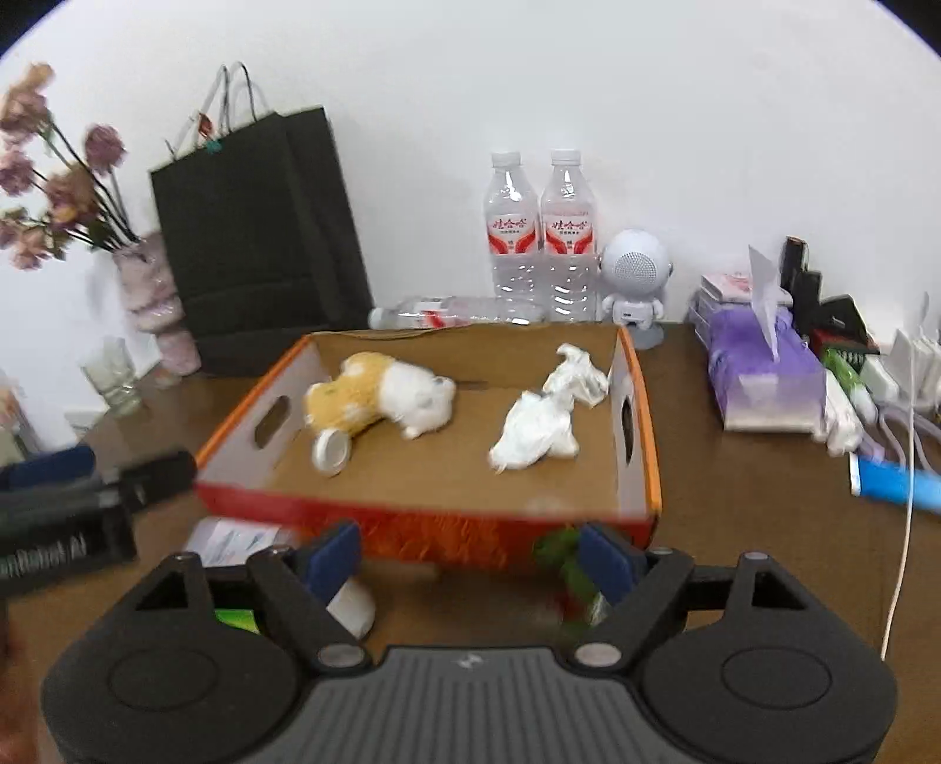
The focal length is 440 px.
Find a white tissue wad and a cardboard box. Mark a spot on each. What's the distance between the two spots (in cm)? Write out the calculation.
White tissue wad: at (573, 378), depth ~ 39.2 cm
Cardboard box: at (383, 486), depth ~ 35.7 cm
Difference in the image plane ~ 19.1 cm
Depth difference = 39.2 - 35.7 = 3.5 cm
Straight-line distance = sqrt(difference in the image plane**2 + depth difference**2) = sqrt(19.1**2 + 3.5**2) = 19.4 cm
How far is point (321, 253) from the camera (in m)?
0.460
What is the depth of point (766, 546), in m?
0.258
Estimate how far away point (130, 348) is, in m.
0.741
